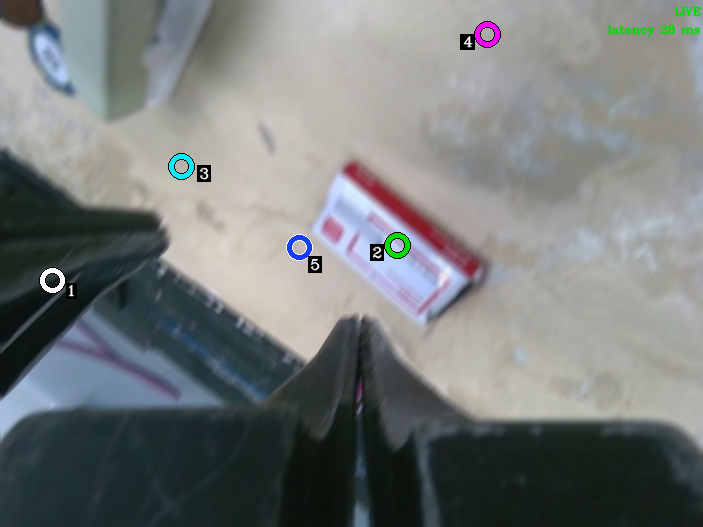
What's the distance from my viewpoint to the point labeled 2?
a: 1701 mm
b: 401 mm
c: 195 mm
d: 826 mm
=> c: 195 mm
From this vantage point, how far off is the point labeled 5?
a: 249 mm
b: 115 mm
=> a: 249 mm
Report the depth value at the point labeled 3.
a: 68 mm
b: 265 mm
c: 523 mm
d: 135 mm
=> b: 265 mm
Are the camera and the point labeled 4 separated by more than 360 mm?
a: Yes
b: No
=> b: No
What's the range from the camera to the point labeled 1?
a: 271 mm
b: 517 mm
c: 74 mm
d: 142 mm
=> d: 142 mm
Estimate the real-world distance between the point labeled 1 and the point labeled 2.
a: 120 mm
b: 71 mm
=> a: 120 mm
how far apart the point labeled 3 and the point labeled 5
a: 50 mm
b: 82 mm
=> b: 82 mm
